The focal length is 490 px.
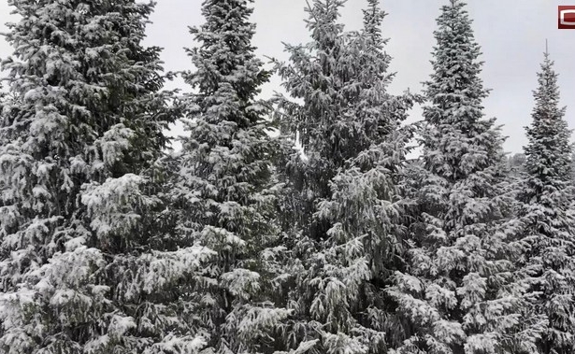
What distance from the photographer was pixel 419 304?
48.6ft

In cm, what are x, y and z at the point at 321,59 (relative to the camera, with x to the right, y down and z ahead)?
(109, -382, 1597)

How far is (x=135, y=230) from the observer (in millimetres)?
11486

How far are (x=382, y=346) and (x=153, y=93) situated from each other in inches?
395

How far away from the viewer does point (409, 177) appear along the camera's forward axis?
17813 millimetres

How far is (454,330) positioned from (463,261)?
2.39 meters

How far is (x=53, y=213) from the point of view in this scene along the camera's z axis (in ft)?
34.4

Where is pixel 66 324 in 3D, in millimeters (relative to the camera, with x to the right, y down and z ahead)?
(-4221, 2827, 9303)

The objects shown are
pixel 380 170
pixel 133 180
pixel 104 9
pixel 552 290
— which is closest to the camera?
pixel 133 180

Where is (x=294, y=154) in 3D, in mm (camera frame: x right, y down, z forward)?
(210, -717, 15723)

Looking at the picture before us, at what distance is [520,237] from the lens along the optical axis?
21.0 meters

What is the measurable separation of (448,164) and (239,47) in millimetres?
8228

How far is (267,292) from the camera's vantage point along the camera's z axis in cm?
1346

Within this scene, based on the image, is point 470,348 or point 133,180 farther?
point 470,348

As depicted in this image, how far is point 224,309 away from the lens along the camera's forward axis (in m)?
12.8

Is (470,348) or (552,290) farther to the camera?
(552,290)

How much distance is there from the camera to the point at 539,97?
72.1 ft

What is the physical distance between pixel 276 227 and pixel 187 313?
3377 millimetres

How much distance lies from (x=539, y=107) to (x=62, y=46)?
19.4 metres

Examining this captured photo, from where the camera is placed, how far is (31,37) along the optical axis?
1050 cm

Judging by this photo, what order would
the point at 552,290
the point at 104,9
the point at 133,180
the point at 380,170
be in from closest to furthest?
the point at 133,180
the point at 104,9
the point at 380,170
the point at 552,290

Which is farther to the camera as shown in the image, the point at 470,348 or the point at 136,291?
the point at 470,348

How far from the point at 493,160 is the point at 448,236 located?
3.25 meters
